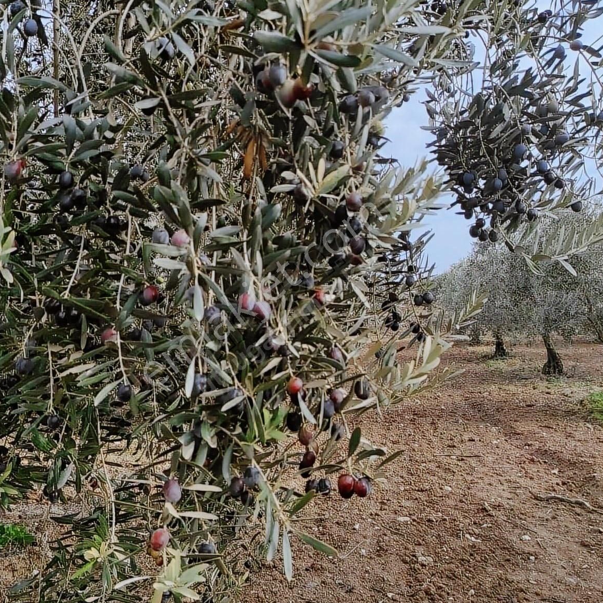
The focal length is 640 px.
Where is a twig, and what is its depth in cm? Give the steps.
Position in the image: (562, 500)
Edge pixels: (530, 492), (592, 507)
Size in pixels = √((592 − 530)² + (507 − 492)²) = 64 px
Actual size ≈ 33.5 cm
Depth = focal length × actual size / size in pixels = 640 × 33.5 / 64 = 335.0 cm
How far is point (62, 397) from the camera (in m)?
1.453
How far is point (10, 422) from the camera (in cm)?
153.0
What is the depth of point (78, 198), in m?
1.389
